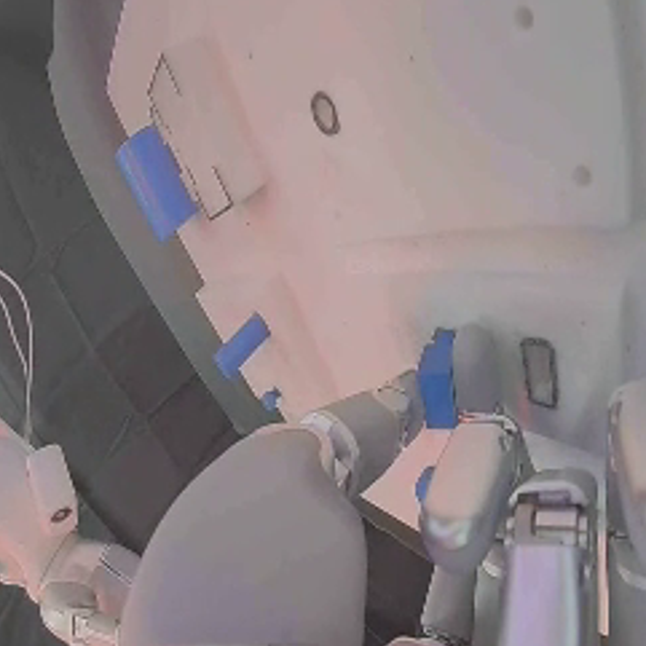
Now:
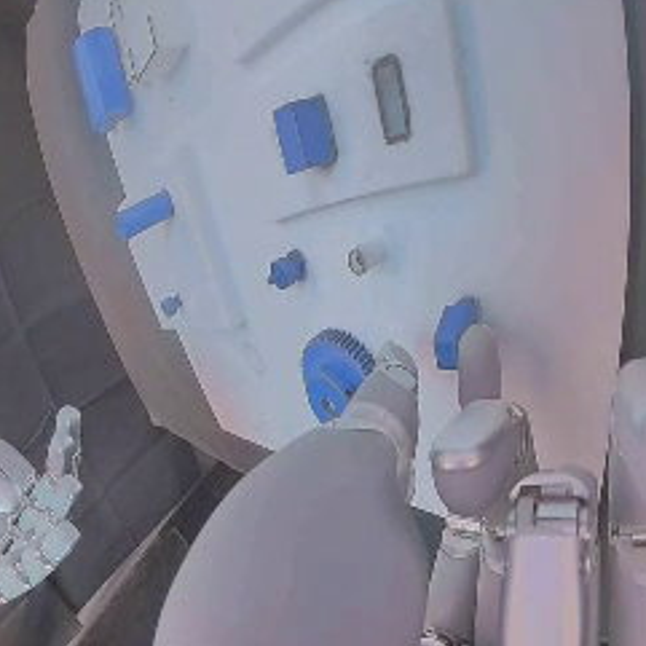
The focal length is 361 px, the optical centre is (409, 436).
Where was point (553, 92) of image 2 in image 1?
out of view
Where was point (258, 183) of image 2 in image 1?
[372, 349]
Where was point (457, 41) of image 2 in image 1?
[618, 342]
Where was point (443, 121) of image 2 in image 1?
[591, 407]
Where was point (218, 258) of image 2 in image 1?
[324, 380]
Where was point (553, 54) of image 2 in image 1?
out of view
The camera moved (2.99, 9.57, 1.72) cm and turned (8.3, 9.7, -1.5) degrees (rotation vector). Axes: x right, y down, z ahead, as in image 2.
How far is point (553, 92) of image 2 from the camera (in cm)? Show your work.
Match in image 1: out of view, so can't triangulate
Depth by eye ≈ 8.8 cm
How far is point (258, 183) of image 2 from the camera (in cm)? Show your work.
Match in image 1: (372, 349)
Lens distortion: too large to triangulate
Depth by eye ≈ 16.3 cm
